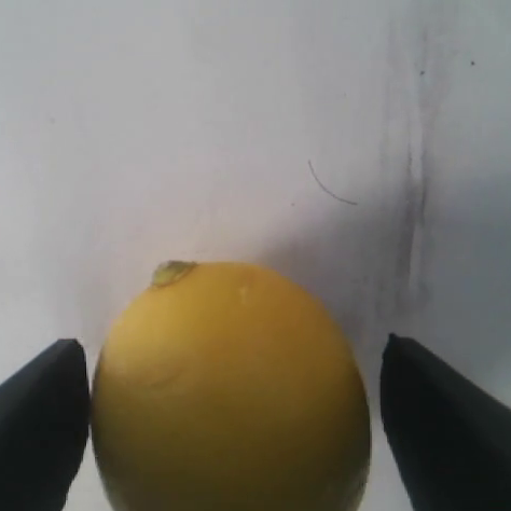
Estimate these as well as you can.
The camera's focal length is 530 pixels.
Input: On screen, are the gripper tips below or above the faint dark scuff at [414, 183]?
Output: below
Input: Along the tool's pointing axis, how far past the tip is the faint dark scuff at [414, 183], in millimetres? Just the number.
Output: 36
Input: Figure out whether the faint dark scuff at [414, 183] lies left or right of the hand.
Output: right
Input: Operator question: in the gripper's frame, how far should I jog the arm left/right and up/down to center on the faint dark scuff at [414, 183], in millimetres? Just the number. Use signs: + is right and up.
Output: 48, 35
